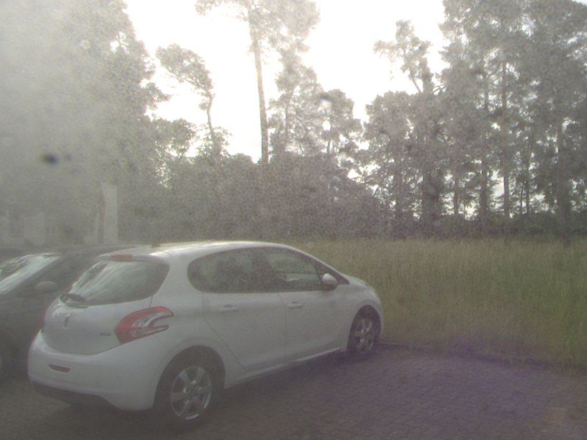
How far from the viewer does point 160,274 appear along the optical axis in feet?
15.9

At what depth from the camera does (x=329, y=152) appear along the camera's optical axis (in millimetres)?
58832

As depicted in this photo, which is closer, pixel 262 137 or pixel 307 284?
pixel 307 284

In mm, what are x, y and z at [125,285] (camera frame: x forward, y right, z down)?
(4880, -1367, 527)

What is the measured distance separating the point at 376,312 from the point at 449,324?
1231mm

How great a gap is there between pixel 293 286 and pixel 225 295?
94 centimetres

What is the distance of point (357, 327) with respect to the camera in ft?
21.3

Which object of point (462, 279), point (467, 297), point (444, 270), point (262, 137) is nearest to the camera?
point (467, 297)

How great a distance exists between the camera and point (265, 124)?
33006 millimetres

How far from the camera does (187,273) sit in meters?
4.90

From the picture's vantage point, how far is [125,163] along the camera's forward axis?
3602cm

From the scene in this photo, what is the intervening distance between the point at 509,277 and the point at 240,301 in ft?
23.2

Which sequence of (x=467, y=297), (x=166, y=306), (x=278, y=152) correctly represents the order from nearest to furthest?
(x=166, y=306), (x=467, y=297), (x=278, y=152)

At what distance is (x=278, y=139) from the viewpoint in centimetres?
6347

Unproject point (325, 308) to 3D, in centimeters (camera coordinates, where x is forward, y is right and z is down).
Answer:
(598, 35, 92)

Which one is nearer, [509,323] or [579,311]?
[509,323]

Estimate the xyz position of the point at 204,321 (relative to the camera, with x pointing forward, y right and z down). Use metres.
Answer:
(4.79, -0.72, 0.82)

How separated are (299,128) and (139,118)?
40.2 metres

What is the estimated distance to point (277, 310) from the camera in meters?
5.41

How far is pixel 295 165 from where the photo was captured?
65.6 m

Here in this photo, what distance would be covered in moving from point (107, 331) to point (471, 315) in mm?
4989

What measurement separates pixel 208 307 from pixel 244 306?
40 centimetres

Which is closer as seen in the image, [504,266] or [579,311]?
[579,311]
